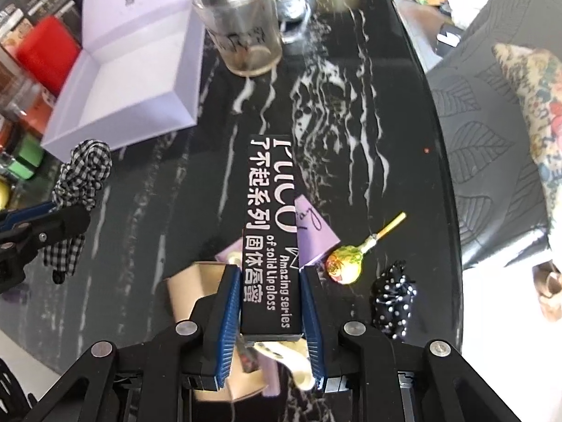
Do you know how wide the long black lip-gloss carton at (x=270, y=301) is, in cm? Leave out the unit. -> 2.4
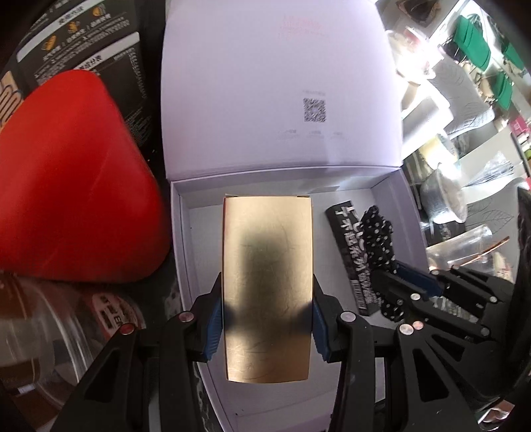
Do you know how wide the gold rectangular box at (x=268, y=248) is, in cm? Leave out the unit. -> 4.3
